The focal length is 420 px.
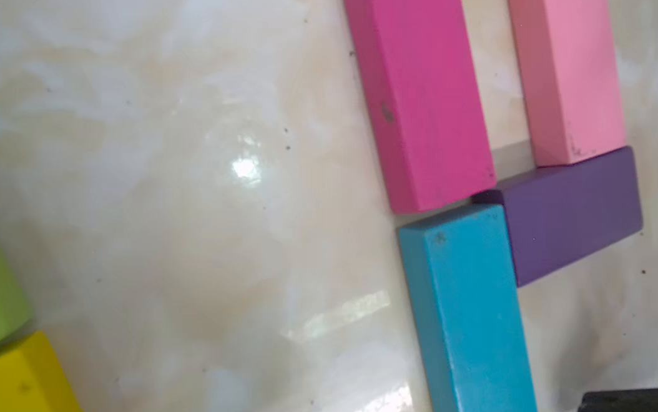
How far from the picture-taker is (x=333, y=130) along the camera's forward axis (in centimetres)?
11.6

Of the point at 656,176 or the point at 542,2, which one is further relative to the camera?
the point at 656,176

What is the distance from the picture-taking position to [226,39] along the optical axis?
10.6 centimetres

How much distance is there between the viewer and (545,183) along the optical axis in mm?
124

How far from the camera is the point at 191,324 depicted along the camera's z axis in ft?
0.341

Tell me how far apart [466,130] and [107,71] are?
0.292 ft

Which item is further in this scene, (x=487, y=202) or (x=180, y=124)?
(x=487, y=202)

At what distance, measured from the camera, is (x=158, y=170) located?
0.101 m

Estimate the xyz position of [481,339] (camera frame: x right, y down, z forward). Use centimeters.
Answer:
(4.3, 3.5, 11.5)

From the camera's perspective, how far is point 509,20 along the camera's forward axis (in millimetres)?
137

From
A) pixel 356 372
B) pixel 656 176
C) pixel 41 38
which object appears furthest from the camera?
pixel 656 176

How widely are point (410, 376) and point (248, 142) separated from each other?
0.080 m

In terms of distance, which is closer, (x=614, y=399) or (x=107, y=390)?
(x=107, y=390)

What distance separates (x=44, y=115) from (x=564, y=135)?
13.9 centimetres

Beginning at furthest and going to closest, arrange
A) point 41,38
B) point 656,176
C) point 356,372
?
point 656,176
point 356,372
point 41,38

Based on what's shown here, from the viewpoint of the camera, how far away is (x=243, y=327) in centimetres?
10.8

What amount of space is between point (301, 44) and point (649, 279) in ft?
0.533

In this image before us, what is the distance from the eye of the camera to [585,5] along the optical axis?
0.421ft

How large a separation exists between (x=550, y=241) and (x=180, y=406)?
0.366 feet

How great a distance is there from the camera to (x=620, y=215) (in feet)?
0.442

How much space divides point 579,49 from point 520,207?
2.05 inches

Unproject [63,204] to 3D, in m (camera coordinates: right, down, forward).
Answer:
(-0.057, 0.000, 0.095)

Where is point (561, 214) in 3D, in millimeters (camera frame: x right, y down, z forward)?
(73, 3, 126)
